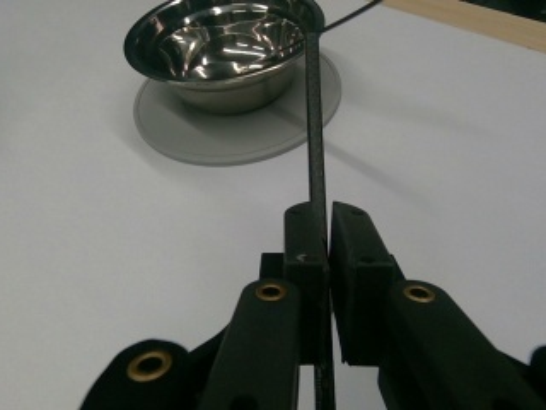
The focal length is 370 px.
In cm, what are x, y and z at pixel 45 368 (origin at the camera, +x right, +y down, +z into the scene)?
(-10.6, 7.6, 17.6)

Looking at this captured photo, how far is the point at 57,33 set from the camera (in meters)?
0.390

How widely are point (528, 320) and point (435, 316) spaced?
0.459 ft

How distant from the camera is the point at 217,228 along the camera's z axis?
215 millimetres

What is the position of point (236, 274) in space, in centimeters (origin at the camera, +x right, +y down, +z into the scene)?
(-1.9, 3.6, 19.5)

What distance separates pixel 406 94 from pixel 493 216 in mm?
117

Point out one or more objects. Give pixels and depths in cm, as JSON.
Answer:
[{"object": "rod", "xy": [314, 128], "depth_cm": 12.2}, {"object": "bowl", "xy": [219, 45], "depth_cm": 30.3}]

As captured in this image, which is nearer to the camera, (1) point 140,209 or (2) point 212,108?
(1) point 140,209

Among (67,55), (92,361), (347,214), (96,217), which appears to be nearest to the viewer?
(347,214)

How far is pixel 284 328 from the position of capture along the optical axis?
0.060 metres

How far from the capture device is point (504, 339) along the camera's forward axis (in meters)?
0.160

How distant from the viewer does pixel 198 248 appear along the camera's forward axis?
20.8 cm

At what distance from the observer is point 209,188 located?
0.235m

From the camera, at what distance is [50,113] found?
0.989 feet

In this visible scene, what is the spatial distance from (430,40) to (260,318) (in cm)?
33.3

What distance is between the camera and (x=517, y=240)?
0.189m

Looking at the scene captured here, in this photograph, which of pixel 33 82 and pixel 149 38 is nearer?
pixel 149 38

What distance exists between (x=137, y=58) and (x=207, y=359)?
0.227 metres
